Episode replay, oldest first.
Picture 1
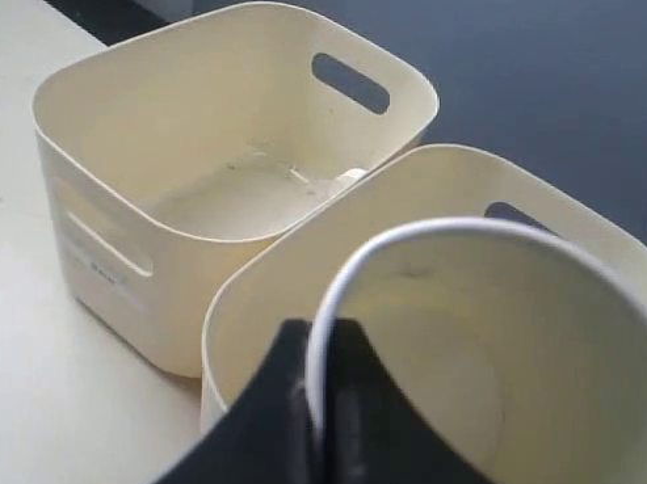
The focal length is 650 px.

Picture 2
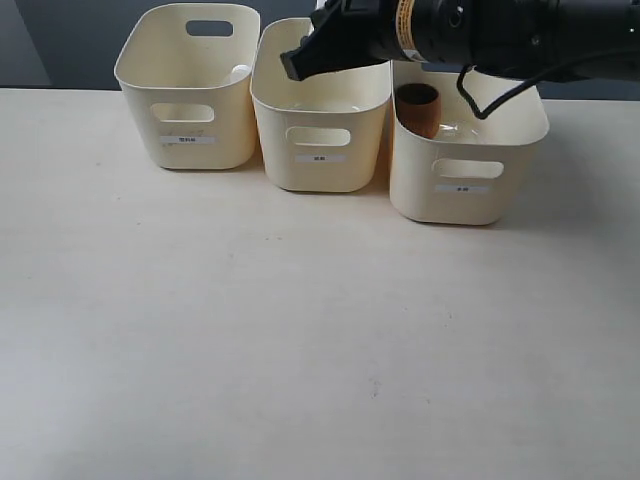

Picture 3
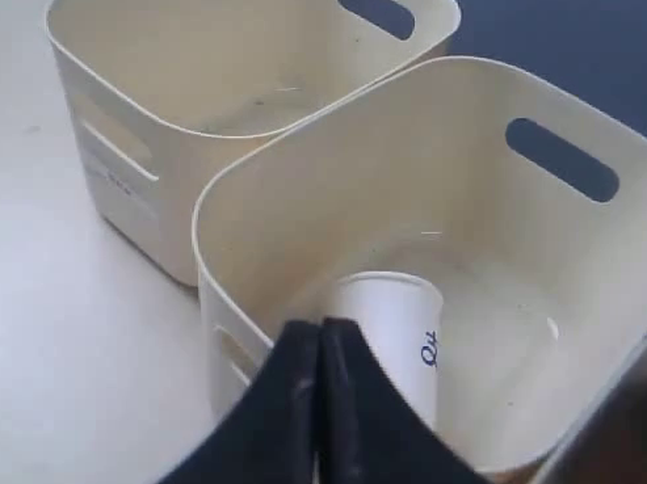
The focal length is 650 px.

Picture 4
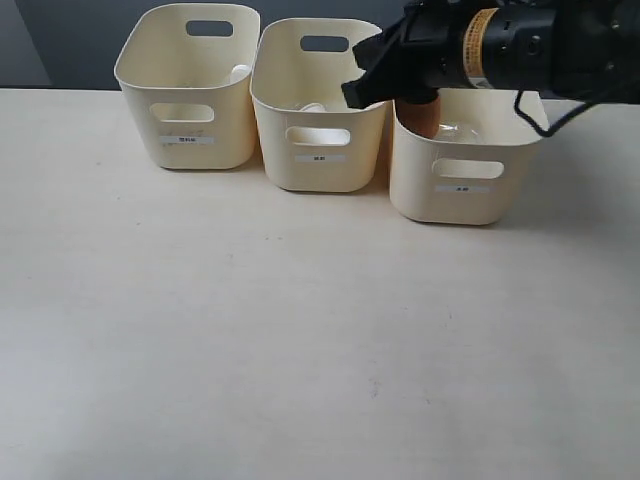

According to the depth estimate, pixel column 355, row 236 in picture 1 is 38.1 centimeters from the camera.
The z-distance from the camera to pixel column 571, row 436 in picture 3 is 24.1 centimeters.
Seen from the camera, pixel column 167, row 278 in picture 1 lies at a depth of 33.0 centimeters.
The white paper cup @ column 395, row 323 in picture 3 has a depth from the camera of 34.6 centimeters.
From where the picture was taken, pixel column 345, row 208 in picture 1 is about 35.4 centimeters away.
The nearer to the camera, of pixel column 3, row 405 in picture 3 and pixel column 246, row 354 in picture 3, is pixel column 246, row 354 in picture 3.
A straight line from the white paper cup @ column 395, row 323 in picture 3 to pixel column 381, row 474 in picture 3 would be 27.6 centimeters long.
